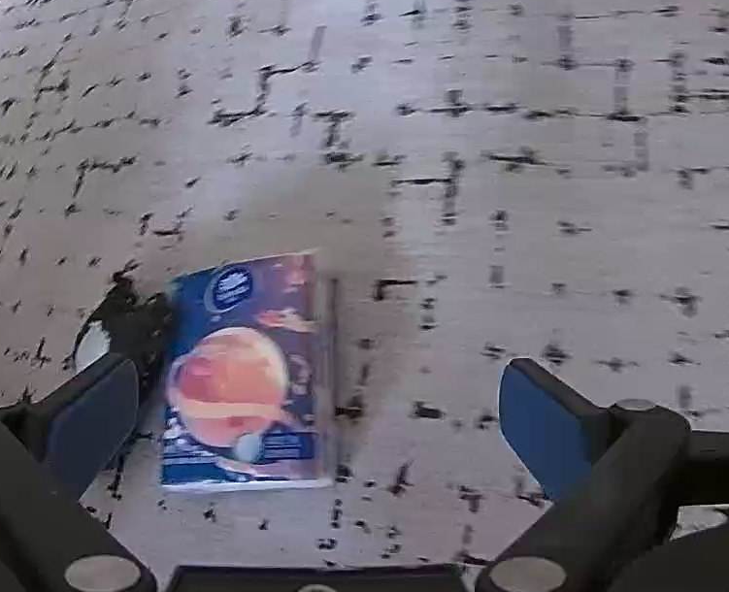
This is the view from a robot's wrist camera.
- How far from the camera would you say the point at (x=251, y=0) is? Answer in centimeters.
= 30.1
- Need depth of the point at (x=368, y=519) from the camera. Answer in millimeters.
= 211
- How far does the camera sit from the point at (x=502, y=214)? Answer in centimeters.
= 23.3
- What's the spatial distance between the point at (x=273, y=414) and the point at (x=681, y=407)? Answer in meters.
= 0.119
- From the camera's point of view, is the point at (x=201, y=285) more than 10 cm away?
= yes
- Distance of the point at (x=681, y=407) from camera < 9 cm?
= no
